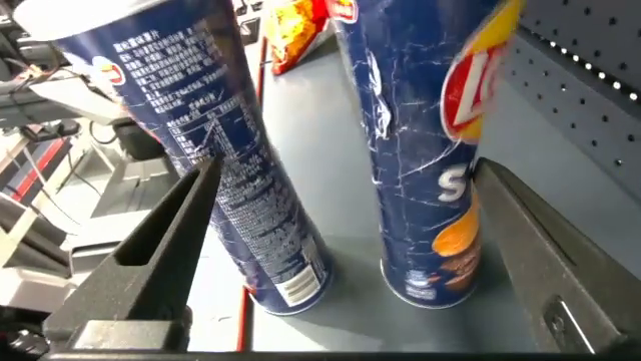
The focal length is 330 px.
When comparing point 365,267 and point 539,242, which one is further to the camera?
point 365,267

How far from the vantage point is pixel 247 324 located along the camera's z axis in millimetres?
244

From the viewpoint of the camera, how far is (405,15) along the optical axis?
0.094 m

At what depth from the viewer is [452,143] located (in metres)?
0.123

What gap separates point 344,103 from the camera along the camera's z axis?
17.07 inches

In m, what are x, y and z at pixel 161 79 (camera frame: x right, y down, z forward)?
(-0.059, -0.038, 0.121)

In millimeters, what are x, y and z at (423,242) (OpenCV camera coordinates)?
(52, 31, 164)

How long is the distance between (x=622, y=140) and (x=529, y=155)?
64 millimetres

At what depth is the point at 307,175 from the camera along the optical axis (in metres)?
0.359

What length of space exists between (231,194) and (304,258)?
0.075 meters

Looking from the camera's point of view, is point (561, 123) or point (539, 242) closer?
point (539, 242)

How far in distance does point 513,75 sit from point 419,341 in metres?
0.305

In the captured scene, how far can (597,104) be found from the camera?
25.7 cm

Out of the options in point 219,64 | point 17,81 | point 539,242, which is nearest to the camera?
point 539,242

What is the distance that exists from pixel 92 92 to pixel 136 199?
17.2 cm

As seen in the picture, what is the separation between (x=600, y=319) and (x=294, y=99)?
17.29 inches

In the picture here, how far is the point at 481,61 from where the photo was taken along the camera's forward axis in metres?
0.103

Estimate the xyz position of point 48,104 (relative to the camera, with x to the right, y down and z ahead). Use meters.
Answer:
(-0.411, -0.116, 0.493)

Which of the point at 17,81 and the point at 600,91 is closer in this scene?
the point at 600,91

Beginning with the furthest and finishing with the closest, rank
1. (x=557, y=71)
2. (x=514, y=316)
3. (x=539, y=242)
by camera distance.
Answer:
(x=557, y=71) → (x=514, y=316) → (x=539, y=242)

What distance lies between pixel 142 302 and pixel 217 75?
91mm

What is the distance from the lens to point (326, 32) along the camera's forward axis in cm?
52.1

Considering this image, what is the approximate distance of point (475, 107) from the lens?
0.114 meters
